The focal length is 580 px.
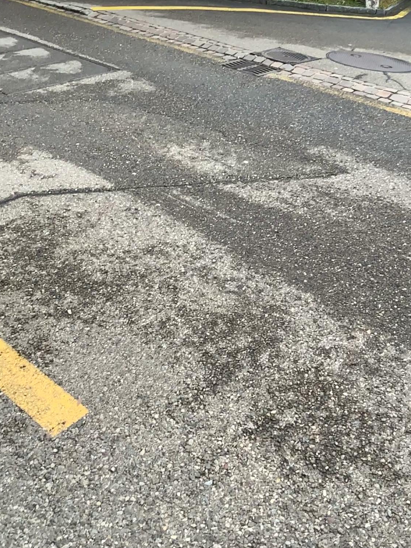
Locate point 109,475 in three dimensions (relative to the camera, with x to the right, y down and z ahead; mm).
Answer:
(-299, 628, 1836)

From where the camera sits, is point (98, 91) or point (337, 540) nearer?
point (337, 540)

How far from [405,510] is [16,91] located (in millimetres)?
4345

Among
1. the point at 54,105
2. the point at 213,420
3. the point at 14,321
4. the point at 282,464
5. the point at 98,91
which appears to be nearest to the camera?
the point at 282,464

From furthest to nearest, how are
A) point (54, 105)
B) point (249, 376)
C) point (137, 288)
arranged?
point (54, 105) → point (137, 288) → point (249, 376)

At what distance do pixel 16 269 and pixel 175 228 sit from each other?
84cm

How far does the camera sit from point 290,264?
114 inches

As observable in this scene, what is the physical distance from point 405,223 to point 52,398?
2.22m

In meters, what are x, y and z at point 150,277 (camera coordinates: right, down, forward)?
(-0.25, 0.02, 2.72)

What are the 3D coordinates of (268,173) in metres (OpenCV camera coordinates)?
(0.41, -0.65, 3.77)

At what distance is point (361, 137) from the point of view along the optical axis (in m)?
4.40

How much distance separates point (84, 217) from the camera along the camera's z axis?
316cm

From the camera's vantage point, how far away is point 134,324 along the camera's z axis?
2452mm

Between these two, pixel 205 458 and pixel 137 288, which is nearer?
pixel 205 458

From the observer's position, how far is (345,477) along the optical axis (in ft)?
6.14

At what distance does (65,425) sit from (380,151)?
124 inches

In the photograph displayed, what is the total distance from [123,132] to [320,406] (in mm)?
2745

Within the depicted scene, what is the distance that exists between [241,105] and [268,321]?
9.45ft

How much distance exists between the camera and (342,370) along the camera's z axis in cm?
228

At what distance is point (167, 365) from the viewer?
227 centimetres

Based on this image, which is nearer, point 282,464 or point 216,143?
point 282,464

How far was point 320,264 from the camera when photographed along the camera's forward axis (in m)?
2.90

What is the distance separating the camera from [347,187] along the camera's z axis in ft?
12.0
